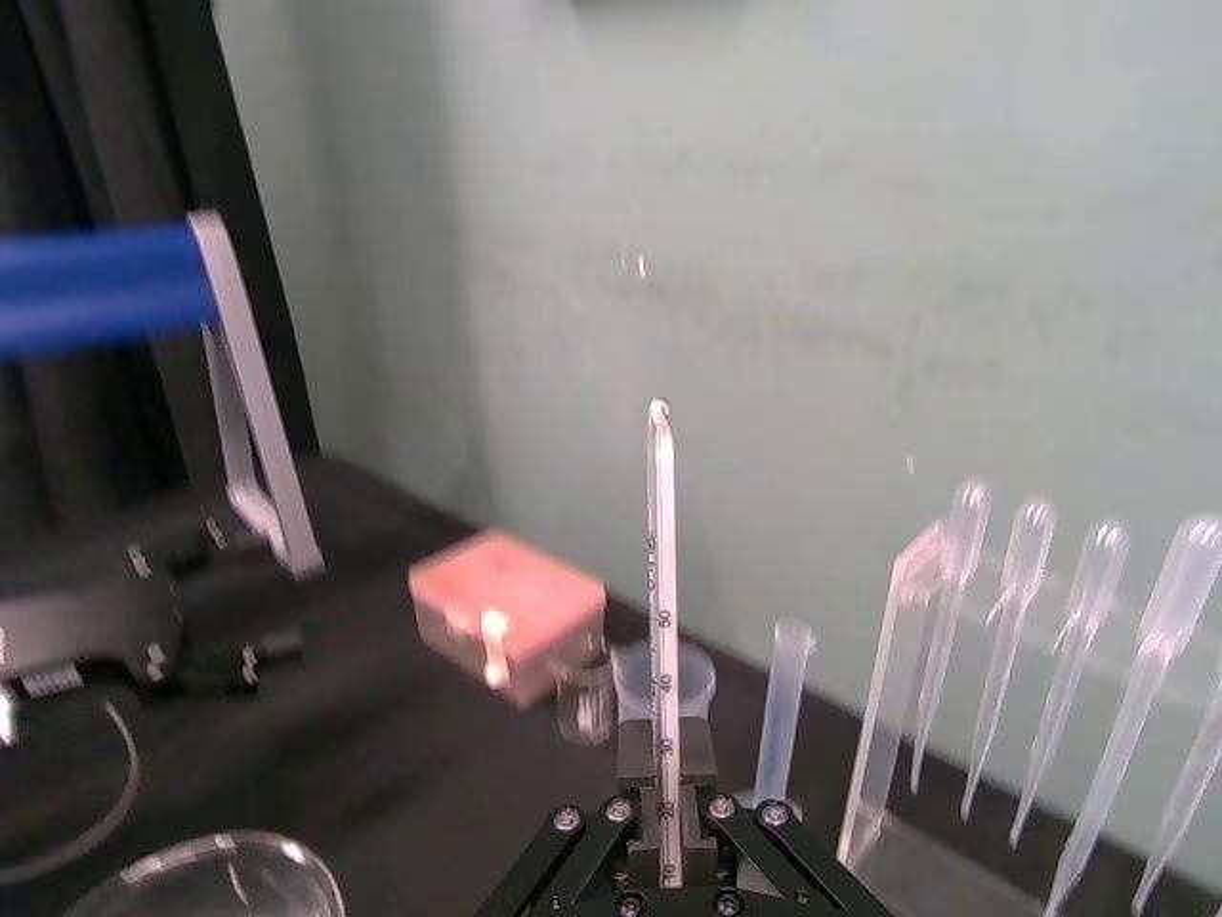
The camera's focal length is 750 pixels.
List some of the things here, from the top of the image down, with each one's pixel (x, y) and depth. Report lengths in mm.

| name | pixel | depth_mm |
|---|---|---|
| clear plastic pipette | [969, 512] | 285 |
| clear plastic pipette | [1033, 524] | 271 |
| clear plastic pipette | [1188, 574] | 241 |
| clear plastic pipette | [1091, 597] | 267 |
| pink box | [491, 602] | 507 |
| clear plastic pipette | [793, 639] | 348 |
| clear plastic cup | [632, 663] | 439 |
| clear acrylic rack | [915, 872] | 376 |

